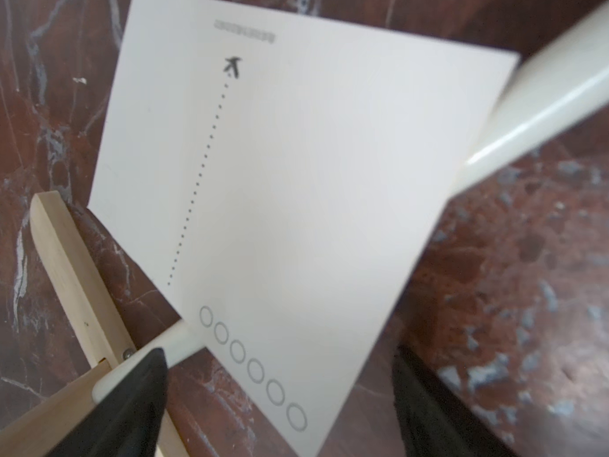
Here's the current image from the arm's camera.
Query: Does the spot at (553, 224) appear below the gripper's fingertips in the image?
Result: no
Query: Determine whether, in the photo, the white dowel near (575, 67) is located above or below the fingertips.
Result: above
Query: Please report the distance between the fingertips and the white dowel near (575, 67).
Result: 98 mm
